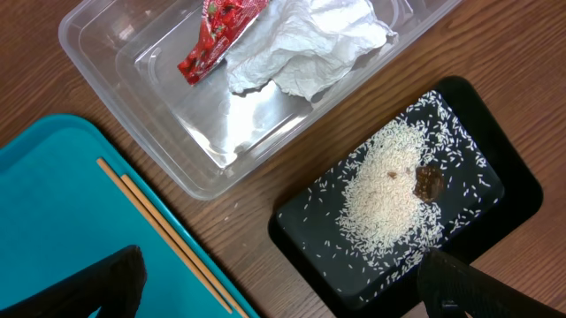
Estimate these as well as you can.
Q: Which is closer to the gripper's jaws: the red wrapper, or the black tray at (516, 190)?
A: The red wrapper
